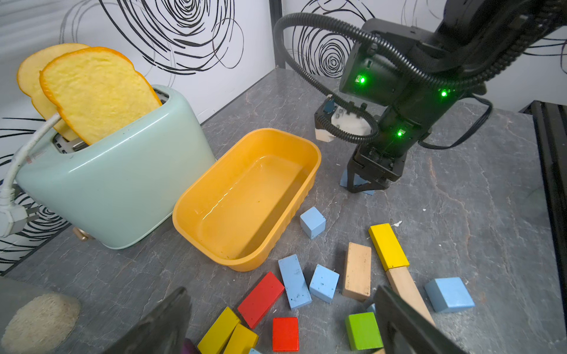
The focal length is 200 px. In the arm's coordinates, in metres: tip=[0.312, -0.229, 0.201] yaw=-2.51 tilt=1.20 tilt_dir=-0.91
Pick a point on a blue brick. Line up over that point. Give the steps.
Blue brick: at (290, 268)
Where the gripper would land: (296, 333)
Offset right in the picture ≈ -0.005 m
Offset up in the picture ≈ 0.072 m
Picture right, in the arm's axes = (cos(yaw), sin(yaw)) = (cos(-2.51), sin(-2.51)) = (-0.807, -0.590)
Picture up, in the arm's axes = (-sin(yaw), cos(yaw)) = (0.590, -0.807)
Move = offset right × picture right + offset up × picture up = -0.005 × (-0.807, -0.590) + 0.072 × (0.590, -0.807) = (0.047, -0.055) m
Goal = tip + move = (0.312, -0.229) + (0.047, -0.055) = (0.359, -0.284) m
Distance to move = √(0.047² + (-0.055)²) = 0.072 m
Lined up to begin with (within 0.02 m)? 0.072 ≥ 0.02, so no
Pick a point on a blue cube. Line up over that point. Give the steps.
Blue cube: at (311, 220)
Where the gripper would land: (296, 333)
Offset right in the picture ≈ 0.032 m
Offset up in the picture ≈ 0.132 m
Picture right, in the arm's axes = (cos(yaw), sin(yaw)) = (cos(-2.51), sin(-2.51)) = (-0.807, -0.590)
Picture up, in the arm's axes = (-sin(yaw), cos(yaw)) = (0.590, -0.807)
Move = offset right × picture right + offset up × picture up = 0.032 × (-0.807, -0.590) + 0.132 × (0.590, -0.807) = (0.052, -0.125) m
Goal = tip + move = (0.312, -0.229) + (0.052, -0.125) = (0.364, -0.354) m
Distance to move = √(0.052² + (-0.125)²) = 0.135 m
Lined up to begin with (within 0.02 m)? 0.135 ≥ 0.02, so no
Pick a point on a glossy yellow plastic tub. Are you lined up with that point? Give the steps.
Glossy yellow plastic tub: at (235, 211)
Where the gripper would land: (296, 333)
Offset right in the picture ≈ -0.102 m
Offset up in the picture ≈ 0.171 m
Picture right, in the arm's axes = (cos(yaw), sin(yaw)) = (cos(-2.51), sin(-2.51)) = (-0.807, -0.590)
Picture up, in the arm's axes = (-sin(yaw), cos(yaw)) = (0.590, -0.807)
Move = offset right × picture right + offset up × picture up = -0.102 × (-0.807, -0.590) + 0.171 × (0.590, -0.807) = (0.183, -0.078) m
Goal = tip + move = (0.312, -0.229) + (0.183, -0.078) = (0.495, -0.307) m
Distance to move = √(0.183² + (-0.078)²) = 0.199 m
Lined up (within 0.02 m)? 0.199 ≥ 0.02, so no
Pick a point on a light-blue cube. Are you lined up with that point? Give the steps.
Light-blue cube: at (449, 296)
Where the gripper would land: (296, 333)
Offset right in the picture ≈ 0.180 m
Offset up in the picture ≈ 0.029 m
Picture right, in the arm's axes = (cos(yaw), sin(yaw)) = (cos(-2.51), sin(-2.51)) = (-0.807, -0.590)
Picture up, in the arm's axes = (-sin(yaw), cos(yaw)) = (0.590, -0.807)
Move = offset right × picture right + offset up × picture up = 0.180 × (-0.807, -0.590) + 0.029 × (0.590, -0.807) = (-0.128, -0.130) m
Goal = tip + move = (0.312, -0.229) + (-0.128, -0.130) = (0.184, -0.359) m
Distance to move = √((-0.128)² + (-0.130)²) = 0.182 m
Lined up (within 0.02 m)? 0.182 ≥ 0.02, so no
